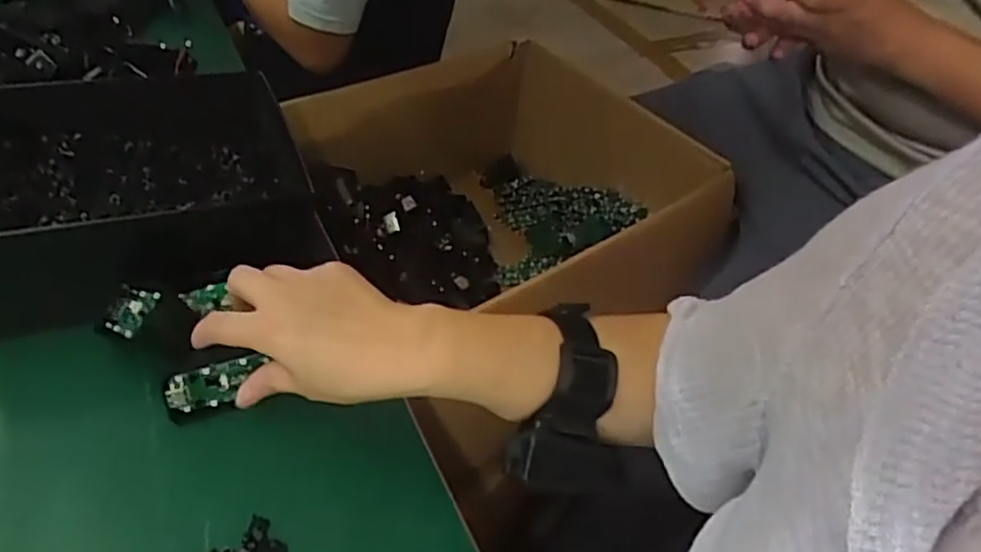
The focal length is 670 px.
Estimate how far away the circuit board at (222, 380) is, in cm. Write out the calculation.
Edge pixels: (163, 391), (269, 361)
True size: about 6.8 cm
Size in pixels = sqrt((269 - 163)^2 + (391 - 361)^2) = 110 px
Depth = focal length * true size / size in pixels = 670 * 6.8 / 110 = 41.4 cm
